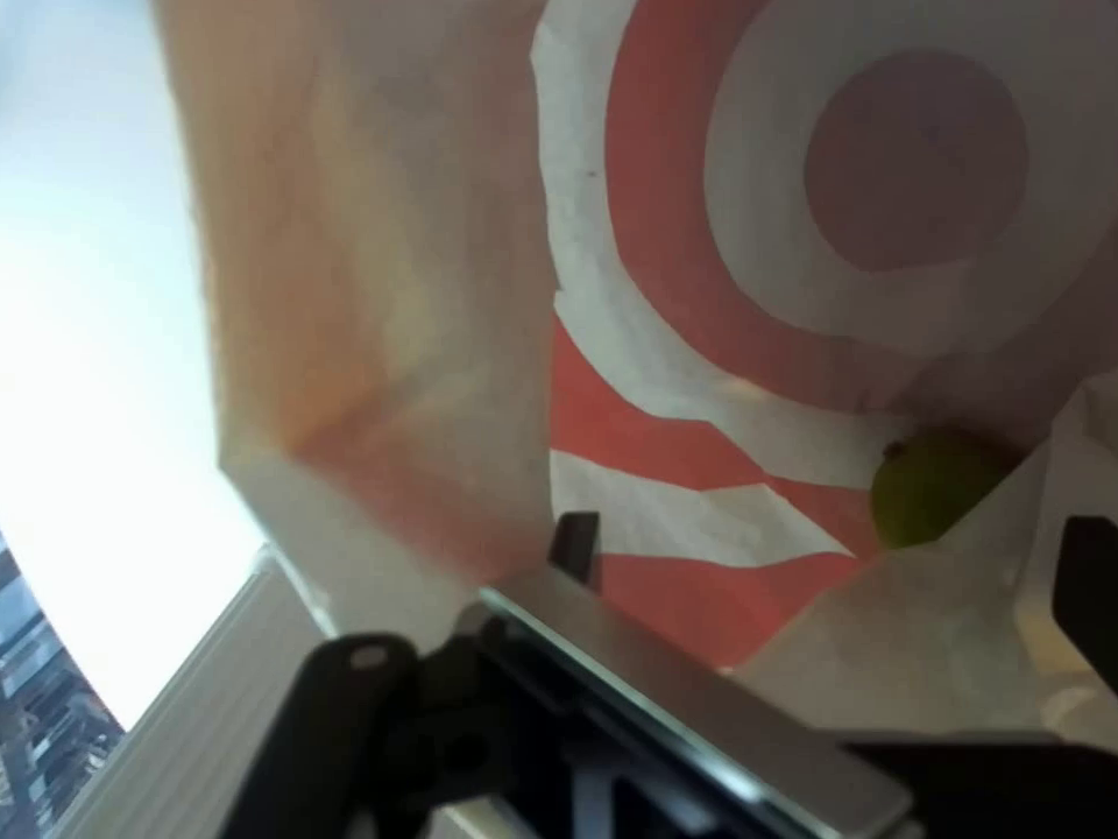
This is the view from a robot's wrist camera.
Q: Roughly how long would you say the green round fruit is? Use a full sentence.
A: Judging from the image, the green round fruit is about 1.4 inches long.
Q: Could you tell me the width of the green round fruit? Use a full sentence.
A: Width-wise, the green round fruit comes in at 1.0 inches.
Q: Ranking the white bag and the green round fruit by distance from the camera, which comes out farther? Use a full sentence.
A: As for the white bag and the green round fruit, the farther away is the white bag.
